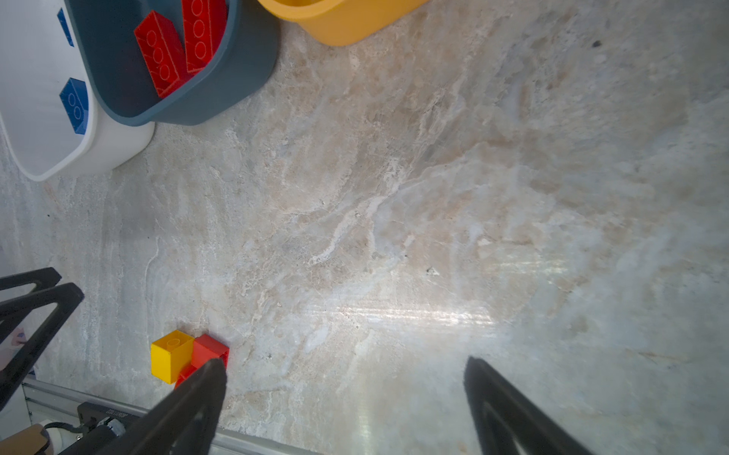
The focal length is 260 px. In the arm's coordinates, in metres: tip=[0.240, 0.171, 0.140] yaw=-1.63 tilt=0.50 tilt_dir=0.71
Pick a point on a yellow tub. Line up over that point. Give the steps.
Yellow tub: at (338, 21)
Going straight down, the gripper lands at: (399, 274)
Offset right in the image ≈ -0.034 m
Offset up in the image ≈ 0.164 m
Image right, in the arm's axes = (cos(yaw), sin(yaw)) = (cos(-1.63), sin(-1.63)) = (-0.059, -0.998)
Image up, in the arm's axes = (-sin(yaw), cos(yaw)) = (0.998, -0.059)
Move = offset right · image right + offset up · image up = -0.034 · (-0.059, -0.998) + 0.164 · (0.998, -0.059) = (0.166, 0.024) m
New position = tip + move = (0.240, 0.171) + (0.166, 0.024) = (0.406, 0.195) m
Distance to move = √(0.166² + 0.024²) = 0.168 m
Already lined up (within 0.02 m)? 0.168 ≥ 0.02, so no
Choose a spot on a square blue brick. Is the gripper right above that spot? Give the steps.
Square blue brick: at (74, 95)
Going straight down, the gripper lands at: (399, 274)
Offset right in the image ≈ -0.366 m
Offset up in the image ≈ 0.170 m
Image right, in the arm's axes = (cos(yaw), sin(yaw)) = (cos(-1.63), sin(-1.63)) = (-0.059, -0.998)
Image up, in the arm's axes = (-sin(yaw), cos(yaw)) = (0.998, -0.059)
Move = offset right · image right + offset up · image up = -0.366 · (-0.059, -0.998) + 0.170 · (0.998, -0.059) = (0.191, 0.355) m
New position = tip + move = (0.240, 0.171) + (0.191, 0.355) = (0.431, 0.526) m
Distance to move = √(0.191² + 0.355²) = 0.403 m
Lined up (within 0.02 m)? 0.403 ≥ 0.02, so no
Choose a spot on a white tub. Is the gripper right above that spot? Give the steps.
White tub: at (51, 136)
Going straight down, the gripper lands at: (399, 274)
Offset right in the image ≈ -0.401 m
Offset up in the image ≈ 0.127 m
Image right, in the arm's axes = (cos(yaw), sin(yaw)) = (cos(-1.63), sin(-1.63)) = (-0.059, -0.998)
Image up, in the arm's axes = (-sin(yaw), cos(yaw)) = (0.998, -0.059)
Move = offset right · image right + offset up · image up = -0.401 · (-0.059, -0.998) + 0.127 · (0.998, -0.059) = (0.150, 0.393) m
New position = tip + move = (0.240, 0.171) + (0.150, 0.393) = (0.390, 0.564) m
Distance to move = √(0.150² + 0.393²) = 0.421 m
Lined up (within 0.02 m)? 0.421 ≥ 0.02, so no
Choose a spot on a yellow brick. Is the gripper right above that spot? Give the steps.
Yellow brick: at (171, 349)
Going straight down, the gripper lands at: (399, 274)
Offset right in the image ≈ -0.247 m
Offset up in the image ≈ -0.099 m
Image right, in the arm's axes = (cos(yaw), sin(yaw)) = (cos(-1.63), sin(-1.63)) = (-0.059, -0.998)
Image up, in the arm's axes = (-sin(yaw), cos(yaw)) = (0.998, -0.059)
Move = offset right · image right + offset up · image up = -0.247 · (-0.059, -0.998) + (-0.099) · (0.998, -0.059) = (-0.084, 0.252) m
New position = tip + move = (0.240, 0.171) + (-0.084, 0.252) = (0.156, 0.423) m
Distance to move = √((-0.084)² + 0.252²) = 0.266 m
Lined up (within 0.02 m)? 0.266 ≥ 0.02, so no
